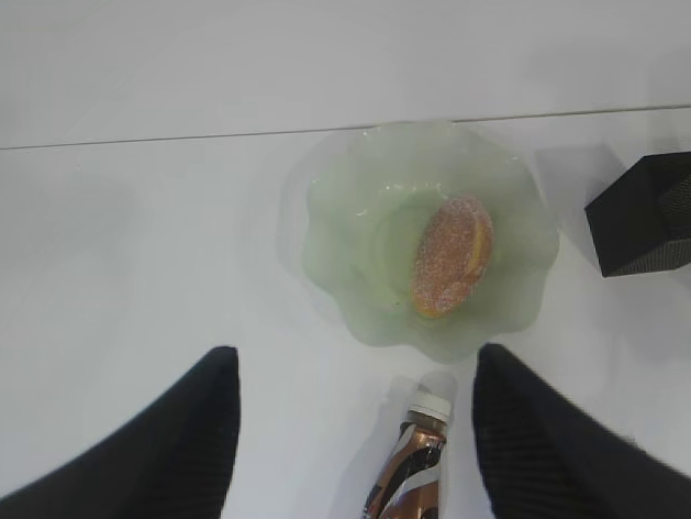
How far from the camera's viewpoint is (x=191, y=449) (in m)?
0.090

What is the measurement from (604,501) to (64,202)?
1.819 ft

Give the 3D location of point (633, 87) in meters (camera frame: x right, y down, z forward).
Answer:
(0.305, -0.183, 0.571)

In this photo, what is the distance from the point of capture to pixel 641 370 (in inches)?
19.15

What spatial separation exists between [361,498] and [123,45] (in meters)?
0.508

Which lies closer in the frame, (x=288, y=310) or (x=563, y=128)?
(x=288, y=310)

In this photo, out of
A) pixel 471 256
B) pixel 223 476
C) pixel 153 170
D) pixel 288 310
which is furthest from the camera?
pixel 153 170

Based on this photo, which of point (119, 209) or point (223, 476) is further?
point (119, 209)

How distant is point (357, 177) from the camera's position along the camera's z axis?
0.499 metres

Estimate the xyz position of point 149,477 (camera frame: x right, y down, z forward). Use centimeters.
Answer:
(-2.6, 2.9, 7.3)

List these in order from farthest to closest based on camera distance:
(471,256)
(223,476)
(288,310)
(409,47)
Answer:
(409,47), (288,310), (471,256), (223,476)

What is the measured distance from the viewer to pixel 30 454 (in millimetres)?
460

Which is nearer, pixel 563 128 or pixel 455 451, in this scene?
pixel 455 451

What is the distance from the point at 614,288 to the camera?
50.8cm

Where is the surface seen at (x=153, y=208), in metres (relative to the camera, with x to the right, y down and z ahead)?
(-0.186, -0.050, 0.523)

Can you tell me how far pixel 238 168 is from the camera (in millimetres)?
536

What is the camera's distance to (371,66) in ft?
1.881

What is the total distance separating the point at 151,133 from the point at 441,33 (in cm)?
32.7

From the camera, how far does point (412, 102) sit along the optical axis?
56.2 centimetres

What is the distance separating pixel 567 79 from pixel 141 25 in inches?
18.18

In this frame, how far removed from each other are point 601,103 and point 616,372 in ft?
0.905

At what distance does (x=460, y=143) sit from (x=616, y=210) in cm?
14.6

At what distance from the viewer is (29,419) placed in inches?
18.42
